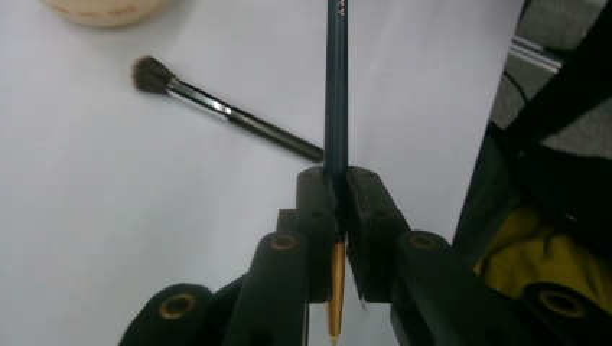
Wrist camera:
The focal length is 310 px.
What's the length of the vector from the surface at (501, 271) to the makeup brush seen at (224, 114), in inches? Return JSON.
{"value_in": 10.7}
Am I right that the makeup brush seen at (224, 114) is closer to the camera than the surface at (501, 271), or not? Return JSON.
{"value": true}
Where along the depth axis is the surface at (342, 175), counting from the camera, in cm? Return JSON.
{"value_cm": 9.2}
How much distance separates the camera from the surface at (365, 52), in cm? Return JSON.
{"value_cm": 25.5}
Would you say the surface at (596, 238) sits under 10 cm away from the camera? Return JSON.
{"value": false}
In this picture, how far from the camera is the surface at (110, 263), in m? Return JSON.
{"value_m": 0.194}
